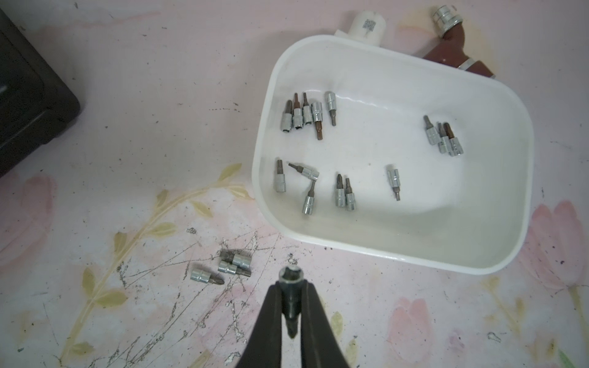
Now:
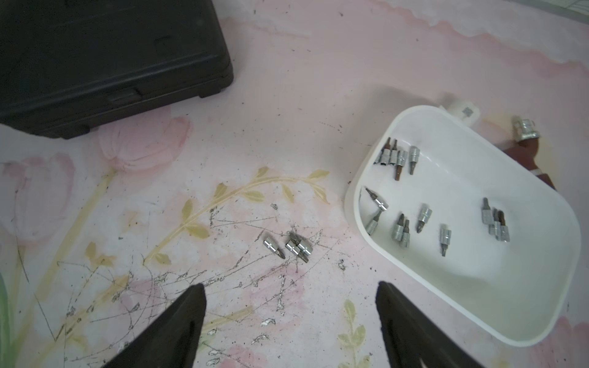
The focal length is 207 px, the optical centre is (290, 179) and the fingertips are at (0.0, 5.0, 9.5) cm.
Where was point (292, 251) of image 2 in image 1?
[228, 272]
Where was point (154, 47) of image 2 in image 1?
out of view
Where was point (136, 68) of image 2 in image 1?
out of view
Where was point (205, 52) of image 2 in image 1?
out of view
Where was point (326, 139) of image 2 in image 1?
[225, 126]
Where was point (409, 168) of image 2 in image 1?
[330, 119]
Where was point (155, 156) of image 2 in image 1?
[22, 237]
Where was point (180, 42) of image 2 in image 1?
out of view
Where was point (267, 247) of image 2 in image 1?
[198, 280]
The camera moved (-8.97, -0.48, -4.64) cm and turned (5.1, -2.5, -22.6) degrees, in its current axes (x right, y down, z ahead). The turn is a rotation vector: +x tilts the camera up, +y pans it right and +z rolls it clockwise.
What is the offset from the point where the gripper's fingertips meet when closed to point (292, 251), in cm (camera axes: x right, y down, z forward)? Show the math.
Match in image 1: (228, 272)
Lens distortion: small
With the camera's turn undone = (228, 272) rotated by (-5.1, 2.5, 22.6) degrees = (200, 262)
Shift in x = 200 - 292 = -92 px
Pixels from centre = 200 - 290 = -90 px
Depth = (focal length · move right - pixels from centre · move ahead) / shift = (207 · (-8.97) - (-90) · (-4.64)) / (-92) = (-1856.79 - 417.6) / (-92) = -2274.39 / (-92) = 24.7 cm
Right of the camera ≈ 0.2 cm
Down from the camera ≈ 8.0 cm
From the fingertips = (right, down, depth) - fingertips = (0.2, 8.0, 24.7) - (0.0, 5.0, 9.5) = (0.2, 3.0, 15.2) cm
Between the fingers? no
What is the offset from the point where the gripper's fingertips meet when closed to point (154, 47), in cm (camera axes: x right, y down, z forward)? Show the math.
Match in image 1: out of view, so can't triangulate
Depth ≈ 21.0 cm
Right of the camera ≈ -13.9 cm
Down from the camera ≈ -12.5 cm
From the fingertips = (right, down, depth) - fingertips = (-13.9, -12.5, 21.0) - (0.0, 5.0, 9.5) = (-13.9, -17.5, 11.5) cm
Between the fingers? no
